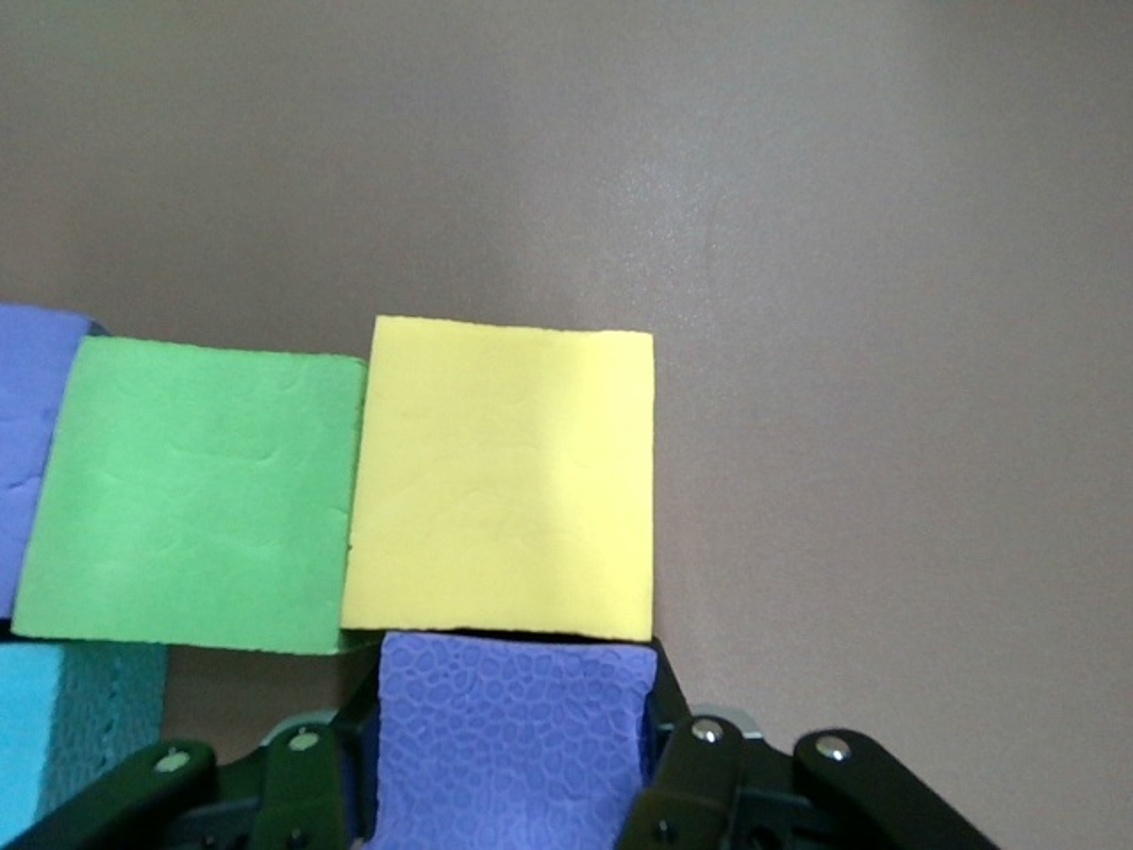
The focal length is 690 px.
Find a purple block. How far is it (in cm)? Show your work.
Location: (508, 742)
Edges: (379, 740), (640, 756)
Size in the image = sqrt((640 - 379)^2 + (756 - 740)^2) = 261 px
Real size ≈ 4.7 cm
Depth = focal length * real size / size in the image = 690 * 4.7 / 261 = 12.4 cm
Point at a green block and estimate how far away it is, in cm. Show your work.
Location: (195, 514)
Edges: (45, 484), (348, 507)
Size in the image = sqrt((348 - 45)^2 + (507 - 484)^2) = 304 px
Real size ≈ 5.6 cm
Depth = focal length * real size / size in the image = 690 * 5.6 / 304 = 12.7 cm
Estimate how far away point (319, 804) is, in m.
0.093
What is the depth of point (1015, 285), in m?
0.222
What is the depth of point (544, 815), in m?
0.122
